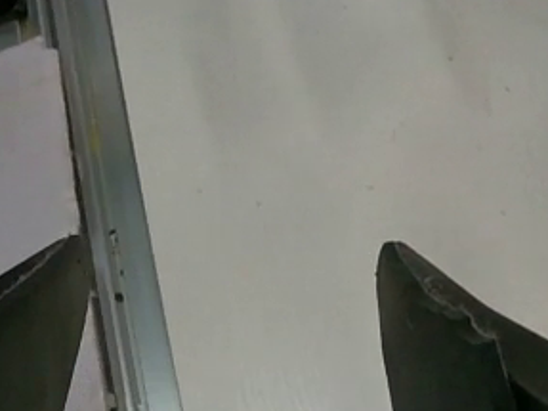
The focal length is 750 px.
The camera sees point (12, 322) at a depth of 10.5 centimeters.
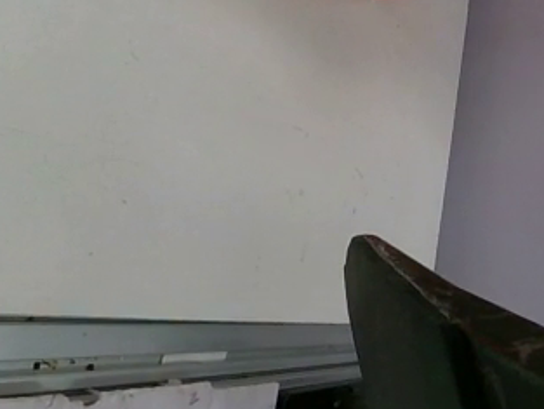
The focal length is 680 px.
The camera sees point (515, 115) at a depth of 88.4 centimeters.
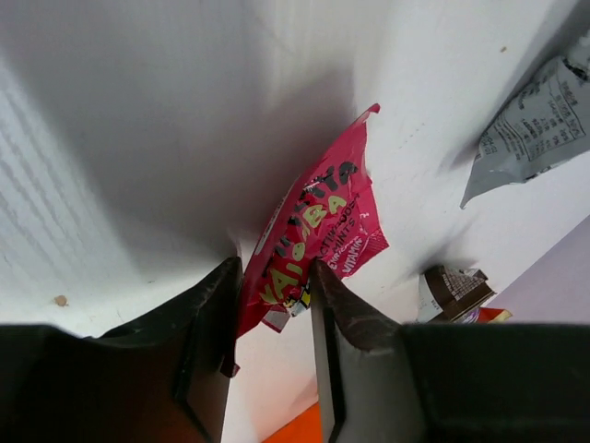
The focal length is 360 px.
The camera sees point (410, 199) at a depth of 18.3 centimeters.
